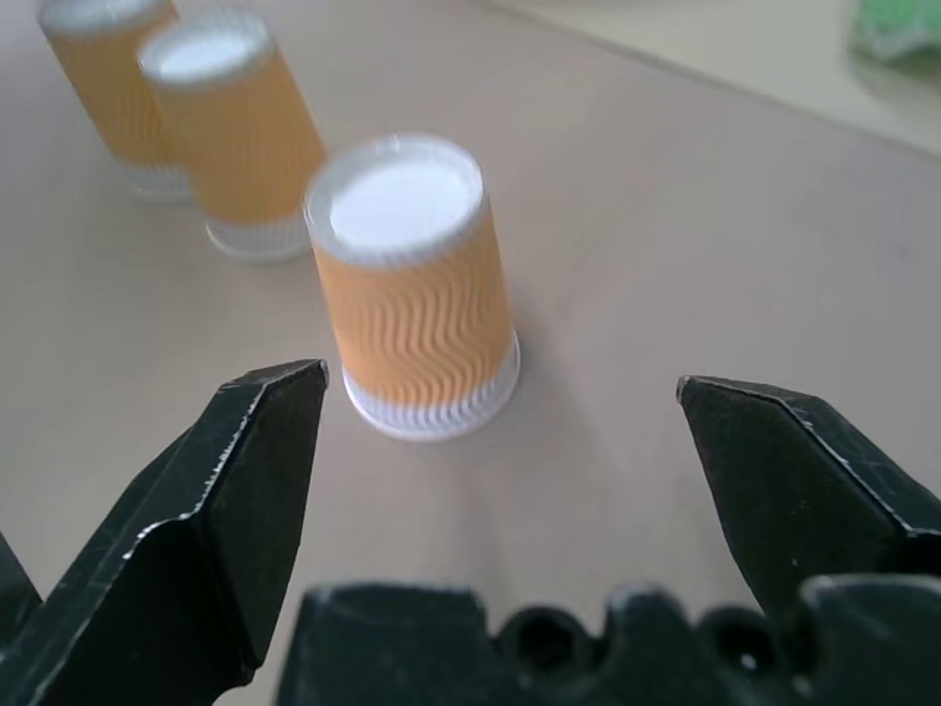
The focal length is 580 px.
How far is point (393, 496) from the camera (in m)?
0.199
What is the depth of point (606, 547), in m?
0.182
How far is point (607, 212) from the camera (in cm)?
27.4
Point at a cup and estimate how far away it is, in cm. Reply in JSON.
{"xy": [397, 212], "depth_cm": 16.7}
